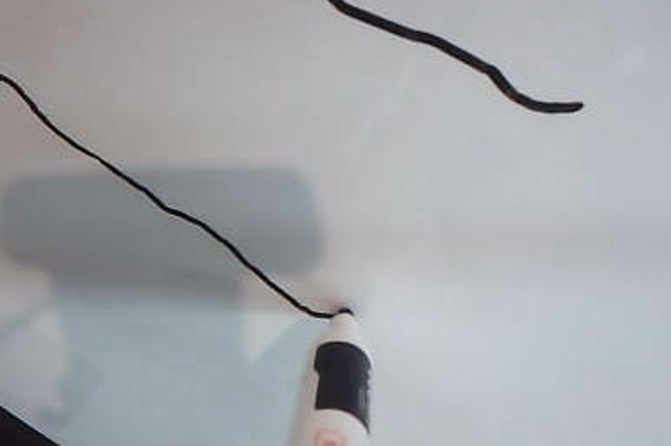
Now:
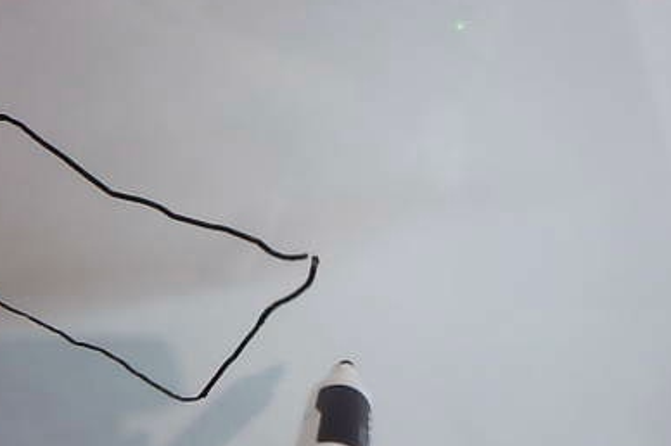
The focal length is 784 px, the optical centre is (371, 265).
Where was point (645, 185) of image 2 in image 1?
out of view
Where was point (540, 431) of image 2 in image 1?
out of view
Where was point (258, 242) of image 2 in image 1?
[490, 72]
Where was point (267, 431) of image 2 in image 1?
[433, 375]
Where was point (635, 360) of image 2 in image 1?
out of view
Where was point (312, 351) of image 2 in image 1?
[538, 269]
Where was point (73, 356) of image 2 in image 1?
[162, 227]
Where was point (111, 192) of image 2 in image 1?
out of view
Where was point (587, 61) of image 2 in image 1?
out of view
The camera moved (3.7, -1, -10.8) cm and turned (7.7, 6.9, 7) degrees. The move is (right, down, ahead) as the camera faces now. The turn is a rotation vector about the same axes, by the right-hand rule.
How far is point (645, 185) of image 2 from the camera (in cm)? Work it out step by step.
Match in image 1: out of view, so can't triangulate
Depth by eye ≈ 21.1 cm
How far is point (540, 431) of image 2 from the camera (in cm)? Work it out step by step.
Match in image 1: out of view, so can't triangulate
Depth by eye ≈ 27.1 cm
